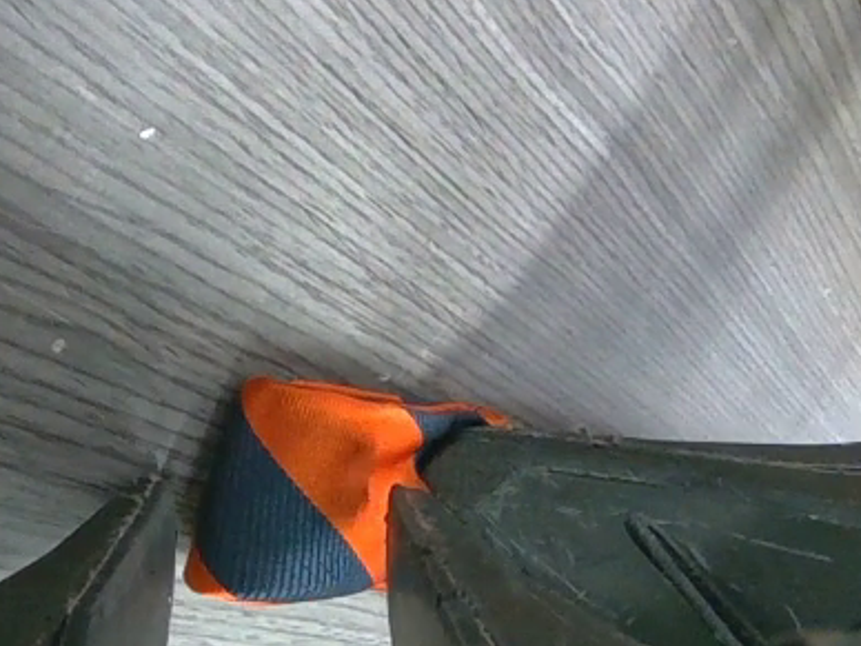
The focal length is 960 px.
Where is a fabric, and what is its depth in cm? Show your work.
Position in the image: (327, 445)
Endpoints: (331, 595), (360, 391)
Apparent size = sqrt((360 - 331)^2 + (595 - 391)^2) = 206 px
Real size ≈ 3.3 cm
Depth = focal length * real size / apparent size = 960 * 3.3 / 206 = 15.4 cm
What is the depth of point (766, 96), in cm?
20.4
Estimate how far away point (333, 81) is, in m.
0.135
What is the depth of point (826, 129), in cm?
22.7
